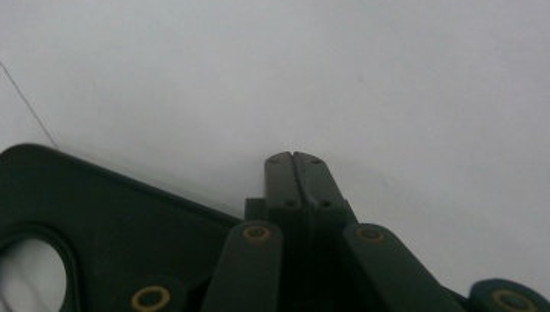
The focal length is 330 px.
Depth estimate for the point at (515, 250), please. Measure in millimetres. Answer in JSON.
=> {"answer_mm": 104}
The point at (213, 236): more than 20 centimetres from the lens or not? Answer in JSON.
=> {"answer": false}
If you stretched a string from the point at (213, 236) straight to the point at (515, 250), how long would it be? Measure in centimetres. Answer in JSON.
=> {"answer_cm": 9.3}
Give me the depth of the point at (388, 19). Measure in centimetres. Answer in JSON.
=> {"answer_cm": 12.3}
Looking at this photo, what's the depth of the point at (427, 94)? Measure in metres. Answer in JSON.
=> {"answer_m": 0.116}
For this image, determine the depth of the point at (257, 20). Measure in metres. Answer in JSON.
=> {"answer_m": 0.126}
